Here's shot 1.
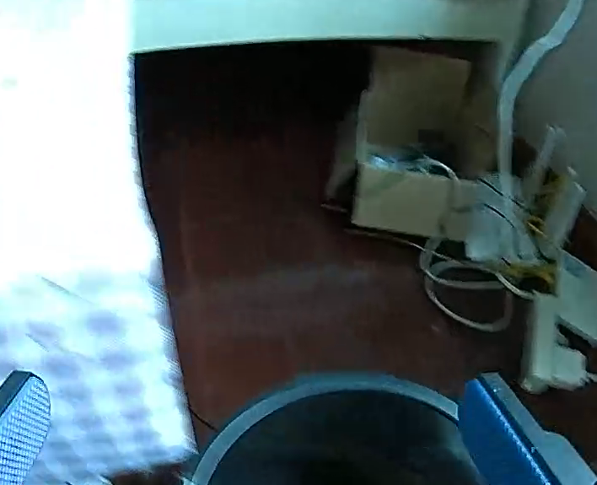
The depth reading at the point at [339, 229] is 86 cm.
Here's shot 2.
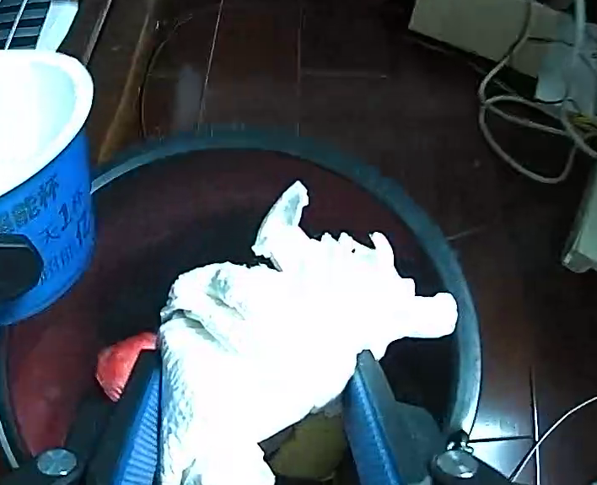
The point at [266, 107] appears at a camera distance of 62 cm.
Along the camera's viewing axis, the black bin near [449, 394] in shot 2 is 23 cm out.
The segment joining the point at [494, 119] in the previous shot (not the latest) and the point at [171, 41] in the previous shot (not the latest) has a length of 54 cm.
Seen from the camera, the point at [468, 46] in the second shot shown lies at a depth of 65 cm.
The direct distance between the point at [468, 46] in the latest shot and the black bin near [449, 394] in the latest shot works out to 56 cm.
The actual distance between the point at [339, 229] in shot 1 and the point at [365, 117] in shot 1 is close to 22 cm.
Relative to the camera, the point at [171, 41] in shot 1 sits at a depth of 74 cm.
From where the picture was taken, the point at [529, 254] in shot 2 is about 53 cm away.
